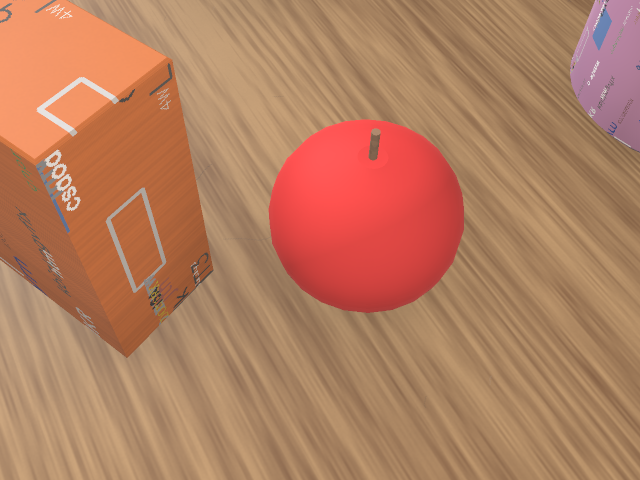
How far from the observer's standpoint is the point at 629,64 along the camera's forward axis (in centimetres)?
25.0

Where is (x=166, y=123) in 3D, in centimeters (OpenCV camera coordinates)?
(-3.8, -2.9, 17.6)

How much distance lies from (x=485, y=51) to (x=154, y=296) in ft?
0.596

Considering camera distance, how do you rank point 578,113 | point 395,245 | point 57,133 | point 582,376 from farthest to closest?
point 578,113 > point 582,376 > point 395,245 > point 57,133

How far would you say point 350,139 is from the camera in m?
0.203

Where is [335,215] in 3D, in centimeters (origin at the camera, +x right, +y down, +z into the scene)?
(0.4, -0.7, 19.3)

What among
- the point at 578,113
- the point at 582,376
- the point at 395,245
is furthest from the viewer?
the point at 578,113

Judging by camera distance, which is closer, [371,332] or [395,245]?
[395,245]

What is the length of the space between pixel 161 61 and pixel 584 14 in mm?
232

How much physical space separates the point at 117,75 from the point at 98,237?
4.1 cm

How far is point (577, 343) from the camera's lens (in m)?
0.228

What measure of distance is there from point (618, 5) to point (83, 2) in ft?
0.738

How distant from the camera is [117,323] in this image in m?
0.206

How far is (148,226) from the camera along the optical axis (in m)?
0.193

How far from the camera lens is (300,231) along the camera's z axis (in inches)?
7.85

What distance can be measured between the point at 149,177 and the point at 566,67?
0.657 ft

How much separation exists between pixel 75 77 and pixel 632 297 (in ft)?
0.614

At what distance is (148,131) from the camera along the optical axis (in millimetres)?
171

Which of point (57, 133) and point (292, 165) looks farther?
point (292, 165)

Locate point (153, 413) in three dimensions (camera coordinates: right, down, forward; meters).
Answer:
(-0.050, 0.052, 0.213)

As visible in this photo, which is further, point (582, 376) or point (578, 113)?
point (578, 113)

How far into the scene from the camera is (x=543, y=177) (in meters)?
0.268

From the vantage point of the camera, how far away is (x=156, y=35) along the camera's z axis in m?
0.309
